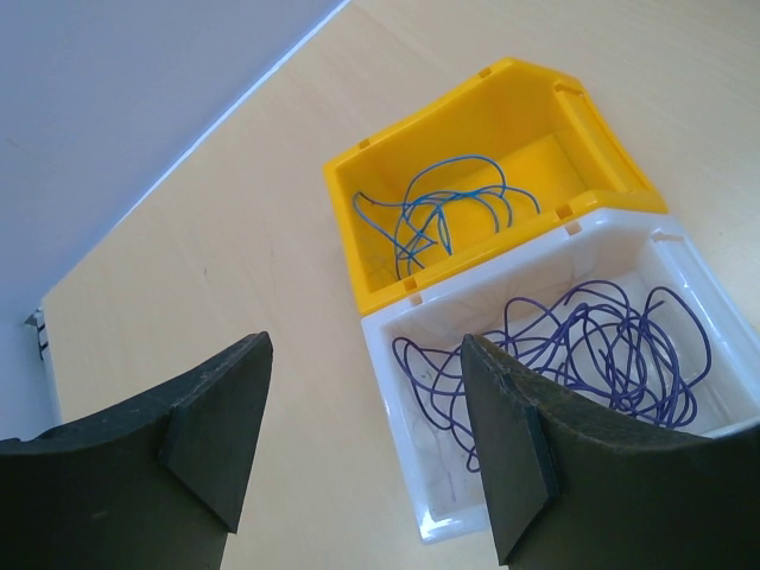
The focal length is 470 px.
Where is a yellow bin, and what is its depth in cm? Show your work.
Pixel: (526, 115)
Opposite edges: (338, 220), (607, 127)
Apparent span = √((607 − 338)² + (220 − 127)²) = 285 px
Actual span ≈ 17.8 cm
Distance = focal length × actual span ÷ apparent span = 470 × 17.8 ÷ 285 = 29.4 cm
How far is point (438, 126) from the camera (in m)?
0.306
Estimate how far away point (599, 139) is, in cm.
28.0
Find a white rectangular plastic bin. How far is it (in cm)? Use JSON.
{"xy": [643, 252], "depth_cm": 25.6}
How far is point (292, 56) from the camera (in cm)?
50.4
